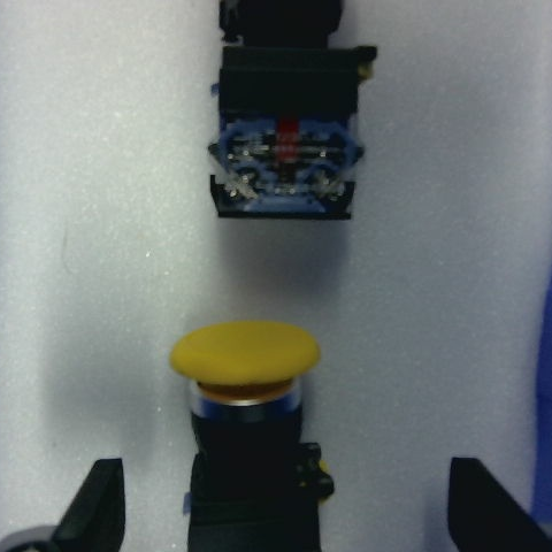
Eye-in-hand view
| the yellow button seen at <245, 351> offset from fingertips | Left 1.4 centimeters / up 4.1 centimeters / back 1.7 centimeters. |
